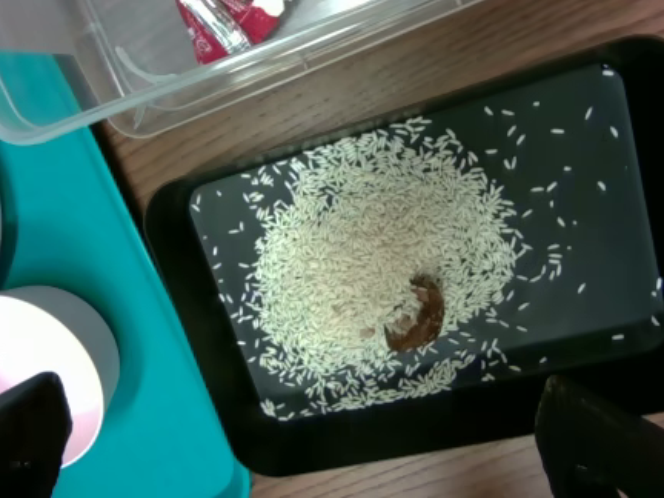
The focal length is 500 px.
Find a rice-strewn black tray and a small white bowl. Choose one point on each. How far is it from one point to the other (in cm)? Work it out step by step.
Rice-strewn black tray: pixel (637, 337), depth ~ 28.5 cm
Small white bowl: pixel (16, 334), depth ~ 33.0 cm
Difference in the image plane ~ 38.4 cm
Depth difference = 33.0 - 28.5 = 4.5 cm
Distance = sqrt(difference in the image plane**2 + depth difference**2) = sqrt(38.4**2 + 4.5**2) = 38.7 cm
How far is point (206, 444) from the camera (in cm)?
34.6
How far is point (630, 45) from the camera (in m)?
0.23
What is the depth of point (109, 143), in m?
0.30
